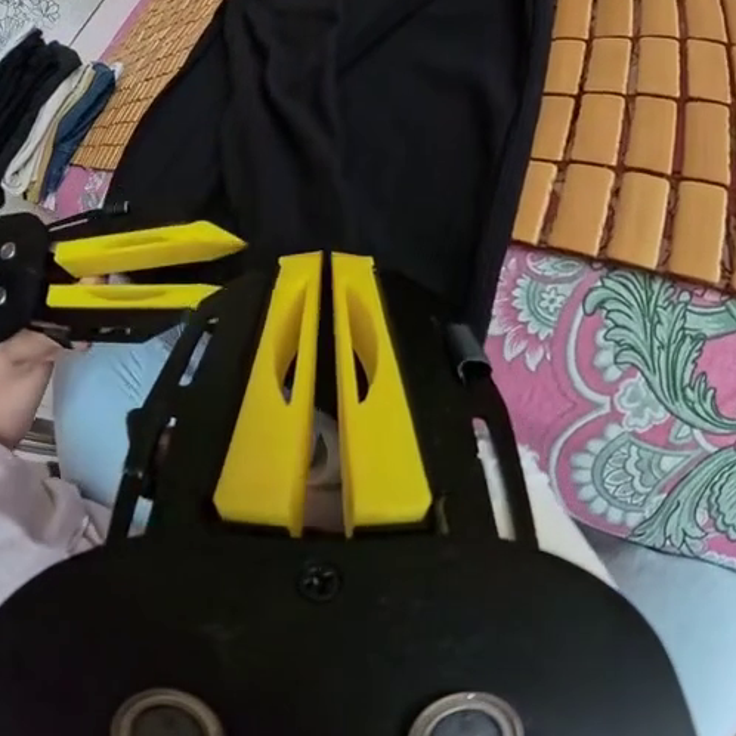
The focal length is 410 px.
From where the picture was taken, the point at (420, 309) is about 9.6 cm away.
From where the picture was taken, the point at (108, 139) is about 48.1 cm away.
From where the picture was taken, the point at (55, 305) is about 16.8 cm away.
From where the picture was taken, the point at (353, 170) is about 22.3 cm away.
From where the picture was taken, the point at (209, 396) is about 7.6 cm away.
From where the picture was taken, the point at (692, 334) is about 13.7 cm away.
